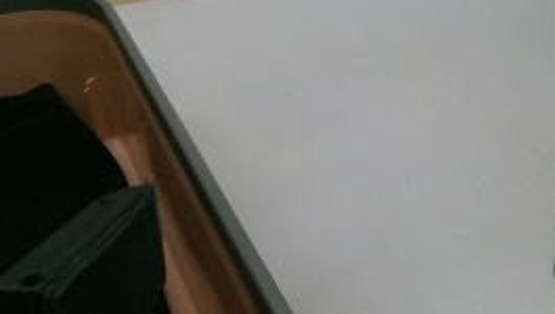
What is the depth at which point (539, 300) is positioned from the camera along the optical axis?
0.21m

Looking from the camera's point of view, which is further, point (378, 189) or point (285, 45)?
point (285, 45)

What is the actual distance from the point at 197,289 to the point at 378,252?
93 mm

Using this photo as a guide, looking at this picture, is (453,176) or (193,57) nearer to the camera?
(453,176)

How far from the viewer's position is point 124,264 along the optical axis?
0.08m

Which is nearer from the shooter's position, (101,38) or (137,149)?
(101,38)

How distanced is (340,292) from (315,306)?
0.049 ft

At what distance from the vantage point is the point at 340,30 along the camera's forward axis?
397 mm

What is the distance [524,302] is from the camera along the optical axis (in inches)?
8.40

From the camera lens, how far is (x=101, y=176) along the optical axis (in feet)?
0.77

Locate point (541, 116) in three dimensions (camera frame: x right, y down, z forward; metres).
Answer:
(0.194, -0.030, 0.322)

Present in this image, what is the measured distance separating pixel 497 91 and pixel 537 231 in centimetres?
13.6

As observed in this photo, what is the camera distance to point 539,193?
26.6cm

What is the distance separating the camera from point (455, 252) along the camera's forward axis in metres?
0.23

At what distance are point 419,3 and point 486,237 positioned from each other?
28.2 centimetres

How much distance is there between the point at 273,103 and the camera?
12.56 inches

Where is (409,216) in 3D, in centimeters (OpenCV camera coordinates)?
(7.4, 3.4, 25.0)

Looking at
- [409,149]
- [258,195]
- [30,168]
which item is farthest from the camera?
[409,149]

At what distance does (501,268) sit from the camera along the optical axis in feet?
0.74

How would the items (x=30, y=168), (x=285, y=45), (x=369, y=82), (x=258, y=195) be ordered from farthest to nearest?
(x=285, y=45), (x=369, y=82), (x=258, y=195), (x=30, y=168)

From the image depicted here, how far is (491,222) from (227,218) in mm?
179

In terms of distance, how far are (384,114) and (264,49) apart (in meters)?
0.11

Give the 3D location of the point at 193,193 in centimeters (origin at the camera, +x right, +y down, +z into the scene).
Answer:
(-2.8, 1.2, 15.4)
